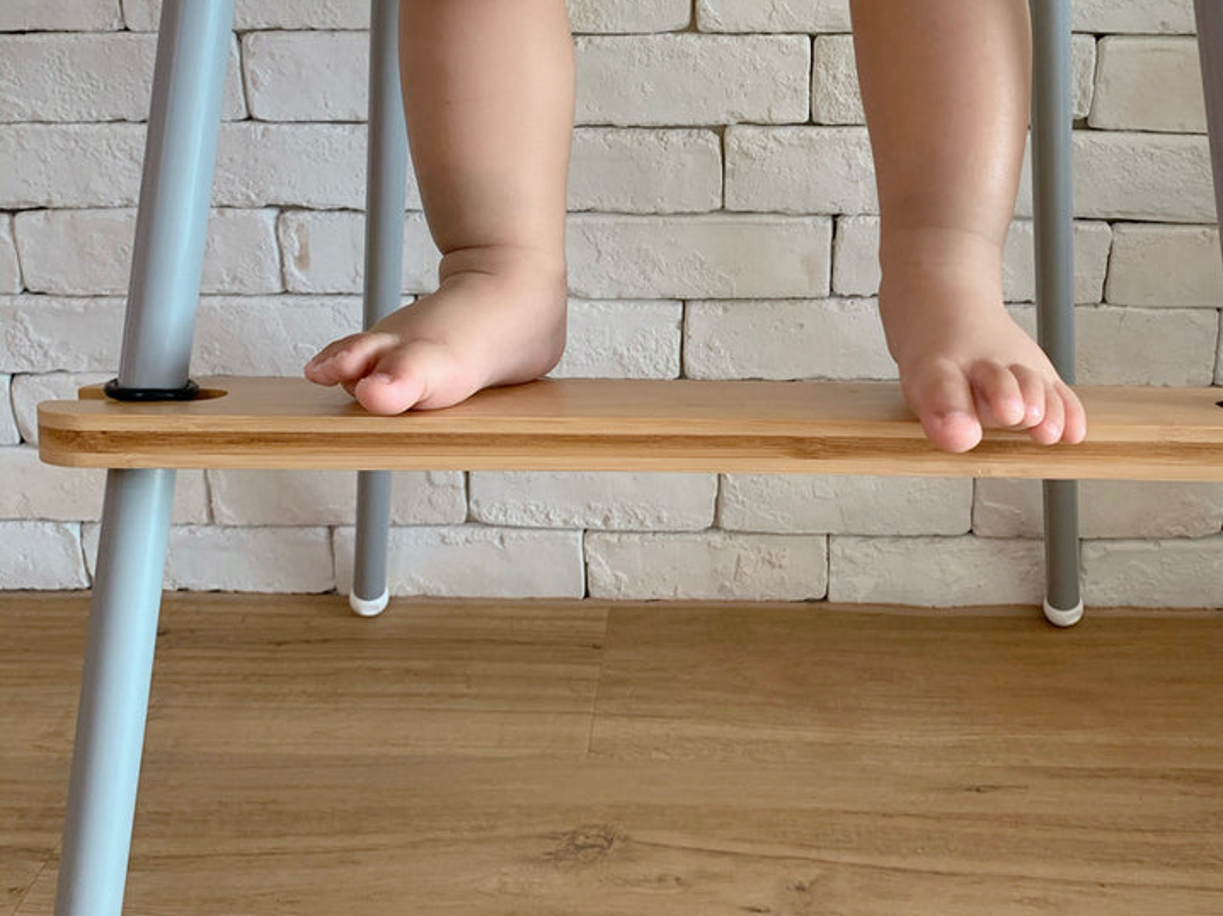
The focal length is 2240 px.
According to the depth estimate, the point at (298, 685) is 1.34 m from the camera.
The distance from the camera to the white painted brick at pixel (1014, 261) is 1.44 m.
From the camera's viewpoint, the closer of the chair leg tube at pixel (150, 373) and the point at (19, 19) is the chair leg tube at pixel (150, 373).
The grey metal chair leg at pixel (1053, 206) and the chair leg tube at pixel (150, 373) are 0.58 m apart.
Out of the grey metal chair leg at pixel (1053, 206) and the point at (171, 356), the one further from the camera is the grey metal chair leg at pixel (1053, 206).
